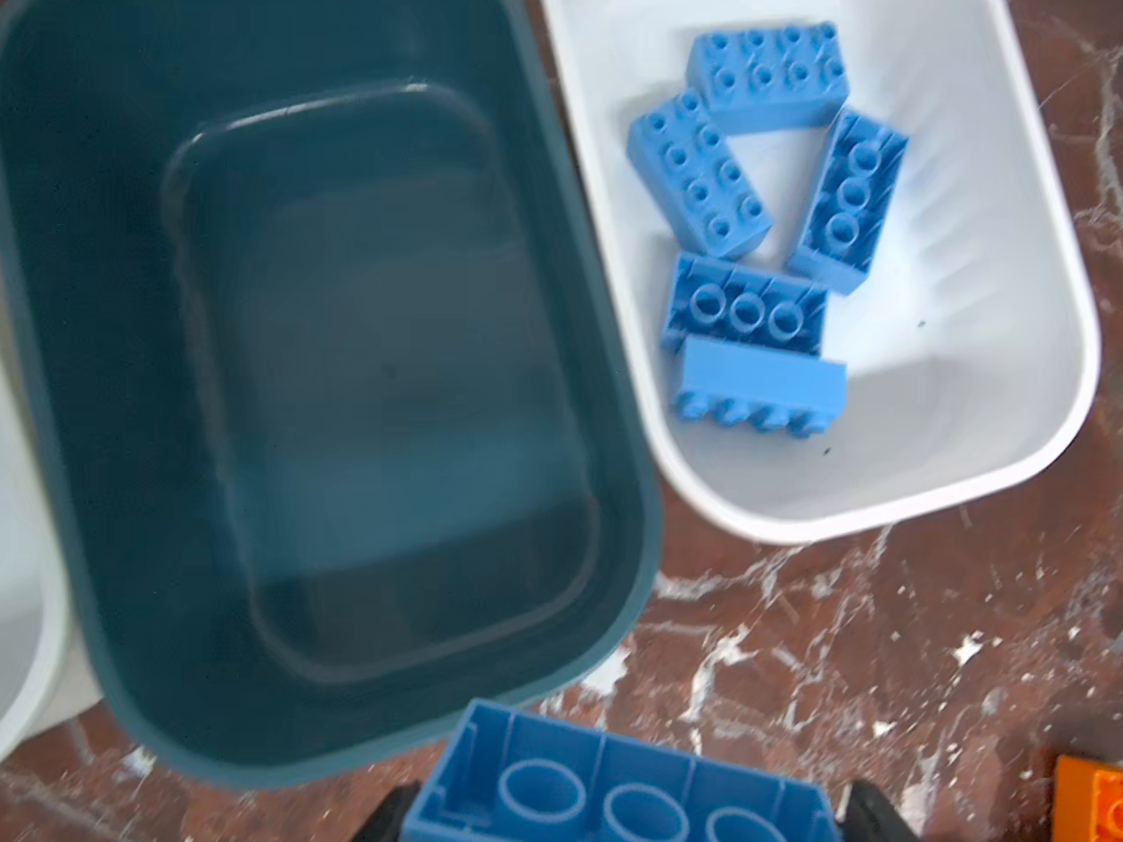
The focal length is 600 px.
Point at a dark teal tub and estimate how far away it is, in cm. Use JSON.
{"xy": [52, 320], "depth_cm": 17.6}
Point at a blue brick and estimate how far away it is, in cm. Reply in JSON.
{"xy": [644, 837], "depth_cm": 8.0}
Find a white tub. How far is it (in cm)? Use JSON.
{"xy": [1059, 302], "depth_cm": 21.4}
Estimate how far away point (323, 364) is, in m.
0.239
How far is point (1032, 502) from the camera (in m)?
0.271
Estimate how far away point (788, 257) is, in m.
0.258
